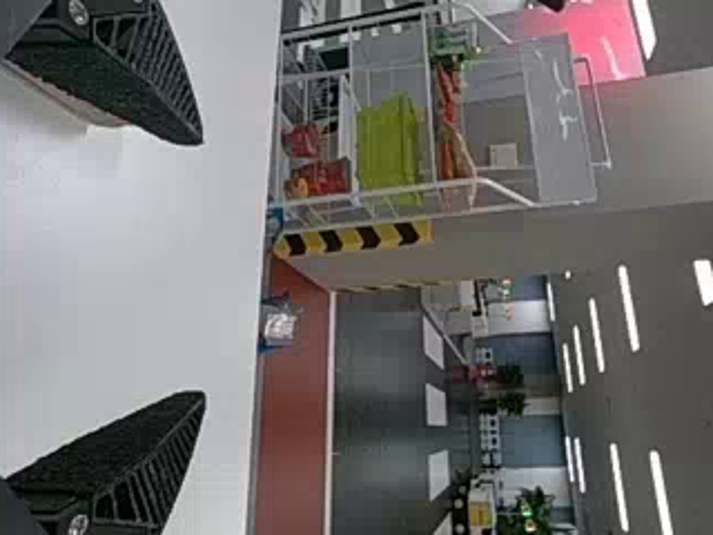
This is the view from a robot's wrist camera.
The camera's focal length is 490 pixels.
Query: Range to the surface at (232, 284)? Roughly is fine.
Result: 0.6 meters
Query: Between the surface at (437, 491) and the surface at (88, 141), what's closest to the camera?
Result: the surface at (88, 141)
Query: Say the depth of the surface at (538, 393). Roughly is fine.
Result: 10.5 meters
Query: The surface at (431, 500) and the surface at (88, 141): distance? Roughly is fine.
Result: 6.4 meters
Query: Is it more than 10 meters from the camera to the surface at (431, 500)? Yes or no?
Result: no
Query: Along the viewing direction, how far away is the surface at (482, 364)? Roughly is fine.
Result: 11.1 meters
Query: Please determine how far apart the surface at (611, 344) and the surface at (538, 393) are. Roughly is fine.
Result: 3.9 meters
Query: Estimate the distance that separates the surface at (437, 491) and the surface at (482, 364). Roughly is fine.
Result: 5.0 meters
